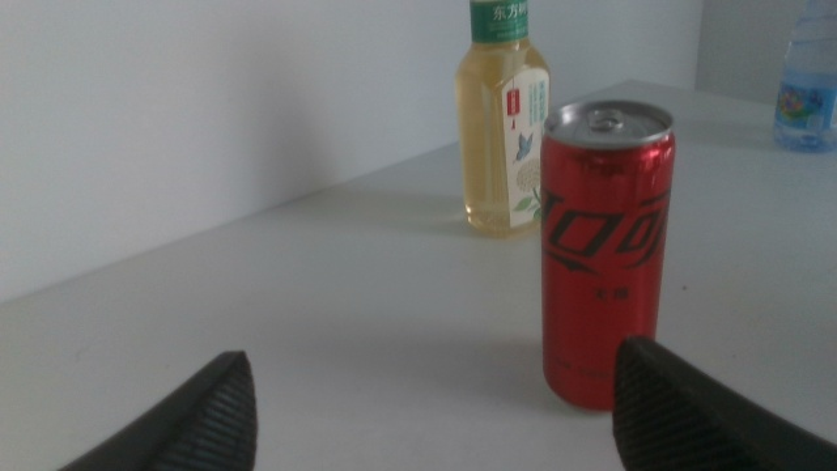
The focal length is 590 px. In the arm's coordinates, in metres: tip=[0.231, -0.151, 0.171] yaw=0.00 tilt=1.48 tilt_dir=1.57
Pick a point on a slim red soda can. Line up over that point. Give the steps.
Slim red soda can: pixel (608, 138)
Going straight down, the gripper lands: below the picture
Offset right in the picture ≈ 0.077 m
Offset up in the picture ≈ 0.149 m
Picture right, in the arm's axes = (cos(yaw), sin(yaw)) = (cos(0.00), sin(0.00)) = (1.000, 0.000)
Picture up, in the arm's axes = (-sin(yaw), cos(yaw)) = (0.000, 1.000)
Move = offset right · picture right + offset up · picture up = 0.077 · (1.000, 0.000) + 0.149 · (0.000, 1.000) = (0.077, 0.149) m
Goal = tip + move = (0.231, -0.151) + (0.077, 0.149) = (0.308, -0.002) m
Distance to move = √(0.077² + 0.149²) = 0.168 m
Lined up already (within 0.02 m)? 0.168 ≥ 0.02, so no
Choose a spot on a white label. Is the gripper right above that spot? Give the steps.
White label: pixel (527, 87)
Going straight down, the gripper lands: below the picture
Offset right in the picture ≈ 0.076 m
Offset up in the picture ≈ 0.342 m
Picture right, in the arm's axes = (cos(yaw), sin(yaw)) = (cos(0.00), sin(0.00)) = (1.000, 0.000)
Picture up, in the arm's axes = (-sin(yaw), cos(yaw)) = (0.000, 1.000)
Move = offset right · picture right + offset up · picture up = 0.076 · (1.000, 0.000) + 0.342 · (0.000, 1.000) = (0.076, 0.342) m
Goal = tip + move = (0.231, -0.151) + (0.076, 0.342) = (0.307, 0.191) m
Distance to move = √(0.076² + 0.342²) = 0.350 m
Lined up (within 0.02 m)? 0.350 ≥ 0.02, so no
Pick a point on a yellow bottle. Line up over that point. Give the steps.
Yellow bottle: pixel (504, 71)
Going straight down, the gripper lands: below the picture
Offset right in the picture ≈ 0.058 m
Offset up in the picture ≈ 0.338 m
Picture right, in the arm's axes = (cos(yaw), sin(yaw)) = (cos(0.00), sin(0.00)) = (1.000, 0.000)
Picture up, in the arm's axes = (-sin(yaw), cos(yaw)) = (0.000, 1.000)
Move = offset right · picture right + offset up · picture up = 0.058 · (1.000, 0.000) + 0.338 · (0.000, 1.000) = (0.058, 0.338) m
Goal = tip + move = (0.231, -0.151) + (0.058, 0.338) = (0.289, 0.187) m
Distance to move = √(0.058² + 0.338²) = 0.343 m
Lined up already (within 0.02 m)? 0.343 ≥ 0.02, so no
